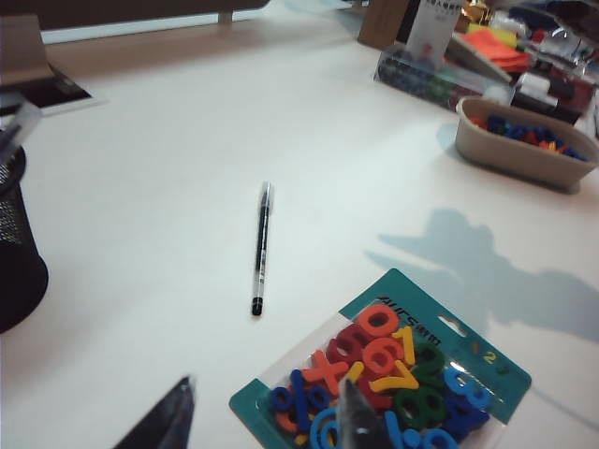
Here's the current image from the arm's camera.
Left or right of the gripper: the pen container at pixel 23,271? Answer in JSON. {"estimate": "left"}
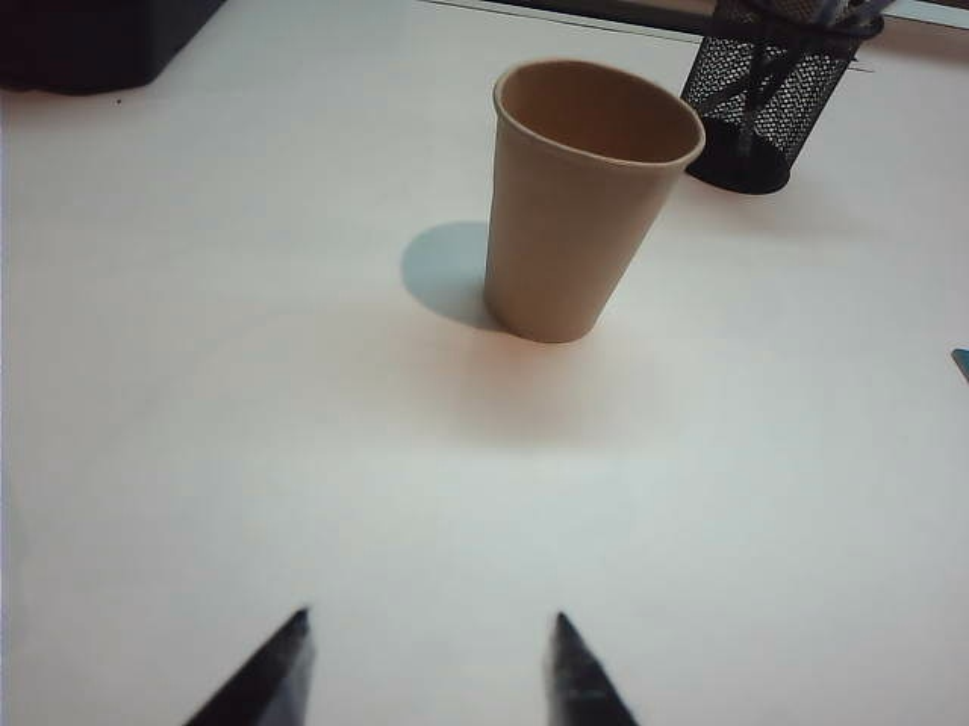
Left or right of the gripper: the beige paper cup at pixel 560,150? Answer in JSON. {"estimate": "right"}
